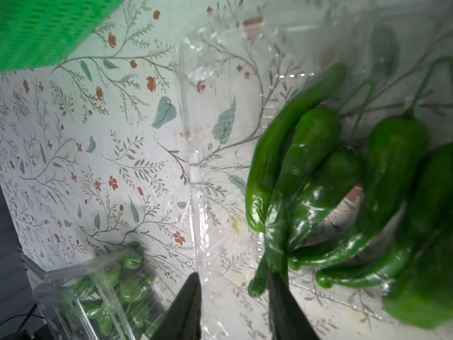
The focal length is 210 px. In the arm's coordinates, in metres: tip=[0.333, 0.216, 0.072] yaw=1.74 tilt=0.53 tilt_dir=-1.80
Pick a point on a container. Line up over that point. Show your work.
Container: at (99, 300)
Where the gripper would land: (262, 247)
Error right in the image ≈ -0.172 m
Error up in the image ≈ -0.112 m
Image right, in the arm's axes = (cos(yaw), sin(yaw)) = (cos(1.74), sin(1.74)) = (-0.168, 0.986)
Image up, in the arm's axes = (-sin(yaw), cos(yaw)) = (-0.986, -0.168)
Move = error right × image right + error up × image up = -0.172 × (-0.168, 0.986) + (-0.112) × (-0.986, -0.168) = (0.139, -0.151) m
Goal = tip + move = (0.333, 0.216) + (0.139, -0.151) = (0.472, 0.065) m
Distance to move = √(0.139² + (-0.151)²) = 0.205 m
Lined up before the move (within 0.02 m)? 0.205 ≥ 0.02, so no
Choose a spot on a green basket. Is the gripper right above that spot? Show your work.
Green basket: at (23, 25)
Where the gripper would land: (262, 247)
Error right in the image ≈ -0.167 m
Error up in the image ≈ 0.122 m
Image right, in the arm's axes = (cos(yaw), sin(yaw)) = (cos(1.74), sin(1.74)) = (-0.168, 0.986)
Image up, in the arm's axes = (-sin(yaw), cos(yaw)) = (-0.986, -0.168)
Move = error right × image right + error up × image up = -0.167 × (-0.168, 0.986) + 0.122 × (-0.986, -0.168) = (-0.092, -0.185) m
Goal = tip + move = (0.333, 0.216) + (-0.092, -0.185) = (0.241, 0.031) m
Distance to move = √((-0.092)² + (-0.185)²) = 0.207 m
Lined up (within 0.02 m)? 0.207 ≥ 0.02, so no
